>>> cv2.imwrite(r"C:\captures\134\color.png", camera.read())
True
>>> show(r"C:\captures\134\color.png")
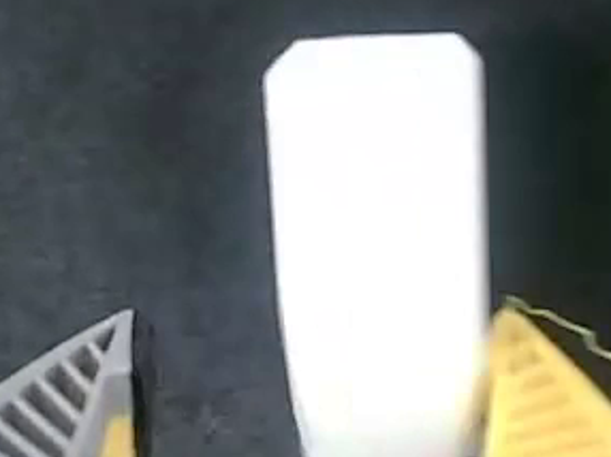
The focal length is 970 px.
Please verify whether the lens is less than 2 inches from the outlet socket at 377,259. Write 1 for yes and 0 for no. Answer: 0
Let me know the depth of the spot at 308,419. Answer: 4.4 inches
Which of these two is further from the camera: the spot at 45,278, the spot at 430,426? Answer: The spot at 45,278
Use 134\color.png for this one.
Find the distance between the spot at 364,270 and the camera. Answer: 4.2 inches
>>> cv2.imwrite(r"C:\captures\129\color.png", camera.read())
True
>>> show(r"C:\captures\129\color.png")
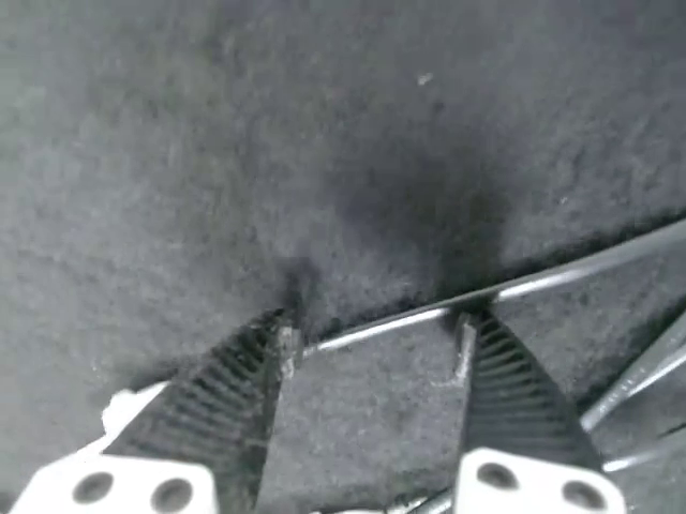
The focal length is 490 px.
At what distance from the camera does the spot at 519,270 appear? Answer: 4.5 inches
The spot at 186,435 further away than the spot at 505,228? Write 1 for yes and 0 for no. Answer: 0
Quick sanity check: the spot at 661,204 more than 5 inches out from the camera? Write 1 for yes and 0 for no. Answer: 0
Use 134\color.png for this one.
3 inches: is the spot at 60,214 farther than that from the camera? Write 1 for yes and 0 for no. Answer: 1
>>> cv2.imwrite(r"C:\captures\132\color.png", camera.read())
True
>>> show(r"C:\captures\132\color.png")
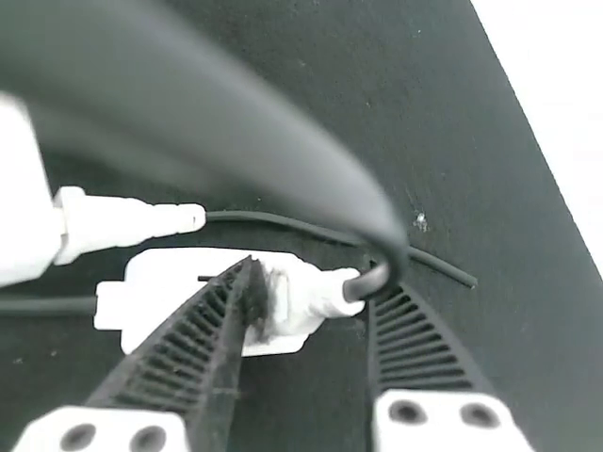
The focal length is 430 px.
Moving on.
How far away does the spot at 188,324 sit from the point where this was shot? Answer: 4.0 inches
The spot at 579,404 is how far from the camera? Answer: 10.9 inches
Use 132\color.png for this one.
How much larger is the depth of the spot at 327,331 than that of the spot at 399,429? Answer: 4.8 inches
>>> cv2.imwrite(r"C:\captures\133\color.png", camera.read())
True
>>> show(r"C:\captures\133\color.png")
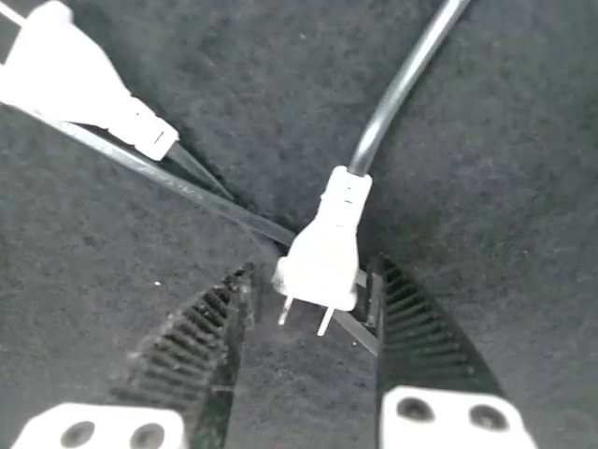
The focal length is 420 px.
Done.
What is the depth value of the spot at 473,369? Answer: 3.4 inches
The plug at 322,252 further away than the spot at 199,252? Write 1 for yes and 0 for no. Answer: 0
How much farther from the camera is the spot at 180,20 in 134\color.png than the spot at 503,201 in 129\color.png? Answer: 1.3 inches
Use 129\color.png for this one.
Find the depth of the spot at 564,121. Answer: 3.8 inches
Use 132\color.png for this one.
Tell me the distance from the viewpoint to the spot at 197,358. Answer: 3.7 inches
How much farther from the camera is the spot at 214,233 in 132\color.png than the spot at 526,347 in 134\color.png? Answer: 2.5 inches
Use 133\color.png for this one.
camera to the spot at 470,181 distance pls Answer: 4.6 inches
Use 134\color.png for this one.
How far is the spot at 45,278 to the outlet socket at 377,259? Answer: 2.4 inches
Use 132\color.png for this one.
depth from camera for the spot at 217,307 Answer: 4.4 inches
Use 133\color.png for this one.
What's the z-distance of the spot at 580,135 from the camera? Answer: 4.3 inches
